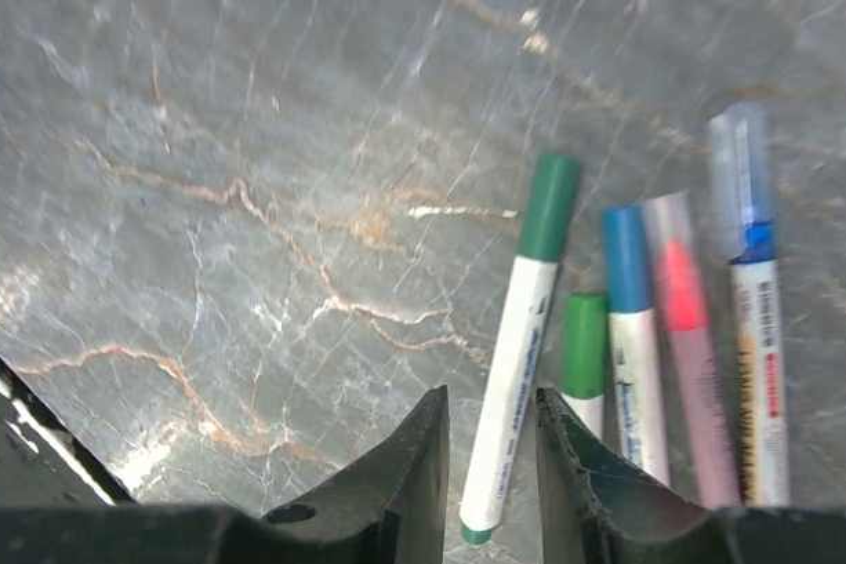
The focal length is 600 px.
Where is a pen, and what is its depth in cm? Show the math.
Pixel: (556, 168)
Endpoints: (472, 544), (561, 155)
Apparent size = sqrt((561 - 472)^2 + (544 - 155)^2) = 399 px
Real size: about 12.2 cm
Depth = focal length * real size / apparent size = 600 * 12.2 / 399 = 18.3 cm
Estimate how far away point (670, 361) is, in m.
0.182
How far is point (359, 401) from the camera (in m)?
0.198
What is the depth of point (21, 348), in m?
0.211
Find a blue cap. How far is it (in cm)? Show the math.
Pixel: (625, 247)
Endpoints: (622, 208), (632, 312)
Apparent size = sqrt((632 - 622)^2 + (312 - 208)^2) = 104 px
Real size: about 3.0 cm
Depth = focal length * real size / apparent size = 600 * 3.0 / 104 = 17.3 cm
